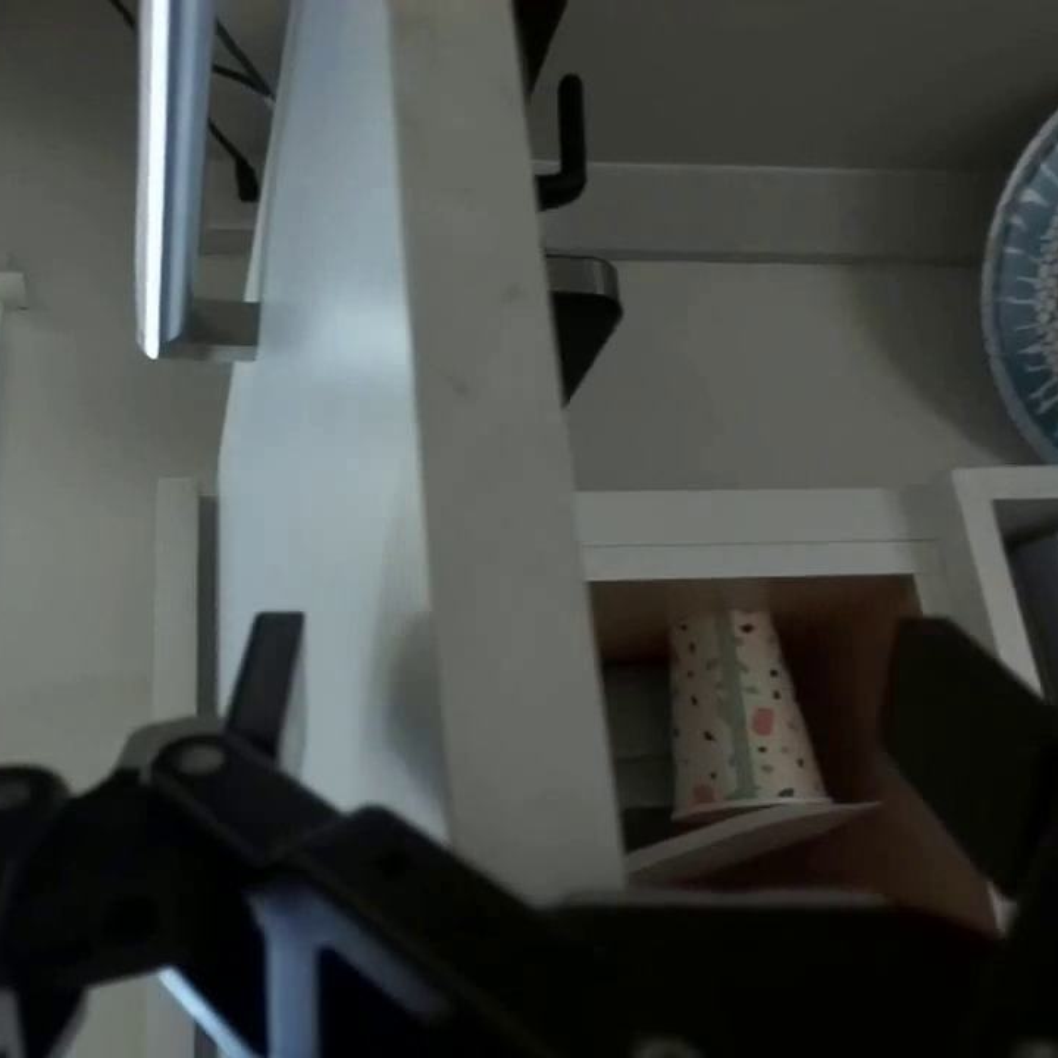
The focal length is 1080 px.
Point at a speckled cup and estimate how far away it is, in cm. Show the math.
Pixel: (744, 704)
Edge pixels: (670, 718), (796, 703)
Size in pixels = √((796 - 670)² + (718 - 703)²) = 127 px
Actual size ≈ 6.9 cm
Depth = focal length × actual size / size in pixels = 1080 × 6.9 / 127 = 58.7 cm
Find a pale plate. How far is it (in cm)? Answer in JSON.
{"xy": [750, 841], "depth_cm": 61.7}
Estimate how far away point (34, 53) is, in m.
1.05
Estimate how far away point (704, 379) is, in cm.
102.2
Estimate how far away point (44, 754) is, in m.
0.81
